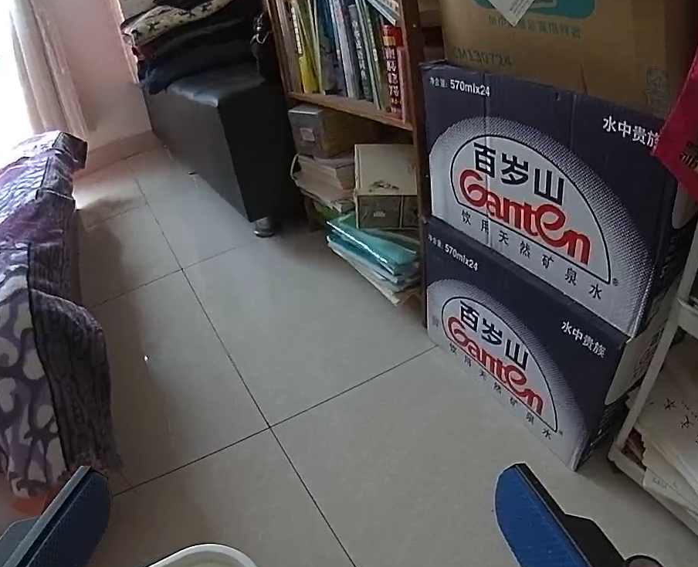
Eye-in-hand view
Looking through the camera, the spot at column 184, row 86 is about 51.2 in away.
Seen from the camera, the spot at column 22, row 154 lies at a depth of 46.7 in.
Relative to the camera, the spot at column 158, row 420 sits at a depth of 28.9 in.
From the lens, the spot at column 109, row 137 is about 84.3 in away.
